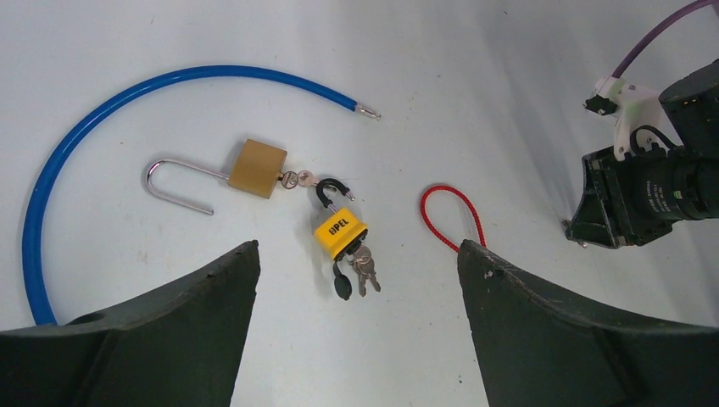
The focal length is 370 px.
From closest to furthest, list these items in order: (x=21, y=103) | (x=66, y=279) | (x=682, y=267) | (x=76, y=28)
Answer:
1. (x=66, y=279)
2. (x=21, y=103)
3. (x=76, y=28)
4. (x=682, y=267)

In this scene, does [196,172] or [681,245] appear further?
[681,245]

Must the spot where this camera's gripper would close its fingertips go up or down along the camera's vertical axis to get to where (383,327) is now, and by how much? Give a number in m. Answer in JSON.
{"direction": "down", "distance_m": 0.106}

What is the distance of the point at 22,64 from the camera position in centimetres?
38.6

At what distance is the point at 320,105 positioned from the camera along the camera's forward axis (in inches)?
17.26

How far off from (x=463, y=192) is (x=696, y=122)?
8.53 inches

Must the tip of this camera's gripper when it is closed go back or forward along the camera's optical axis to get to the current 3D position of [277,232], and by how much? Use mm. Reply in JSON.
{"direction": "forward", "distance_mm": 230}

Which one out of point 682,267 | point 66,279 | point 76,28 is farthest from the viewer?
point 682,267

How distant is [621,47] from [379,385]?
626 millimetres

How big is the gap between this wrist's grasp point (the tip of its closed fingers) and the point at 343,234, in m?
0.21

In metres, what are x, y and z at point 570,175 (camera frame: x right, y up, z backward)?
(0.272, 0.037, -0.475)

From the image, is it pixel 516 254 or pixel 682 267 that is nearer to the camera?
pixel 516 254

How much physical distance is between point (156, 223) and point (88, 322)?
1.065ft

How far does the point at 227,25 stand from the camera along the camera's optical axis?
0.45 metres

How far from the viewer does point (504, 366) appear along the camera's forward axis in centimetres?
10.1

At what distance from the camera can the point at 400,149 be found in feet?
1.44

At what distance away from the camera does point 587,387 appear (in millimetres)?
65

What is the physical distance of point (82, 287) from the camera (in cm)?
32.9

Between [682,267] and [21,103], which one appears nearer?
[21,103]

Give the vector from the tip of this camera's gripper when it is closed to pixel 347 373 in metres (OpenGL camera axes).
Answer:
(-0.013, -0.144, -0.199)

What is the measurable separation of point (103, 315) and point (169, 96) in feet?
1.28

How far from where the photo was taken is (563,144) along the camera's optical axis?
49.0 cm

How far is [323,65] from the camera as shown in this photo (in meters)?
0.46

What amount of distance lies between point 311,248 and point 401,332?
0.412ft

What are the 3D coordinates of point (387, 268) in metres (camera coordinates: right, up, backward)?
(0.027, -0.069, -0.390)

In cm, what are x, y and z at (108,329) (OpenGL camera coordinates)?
(-4.4, -2.2, -6.2)

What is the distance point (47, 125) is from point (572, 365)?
484mm
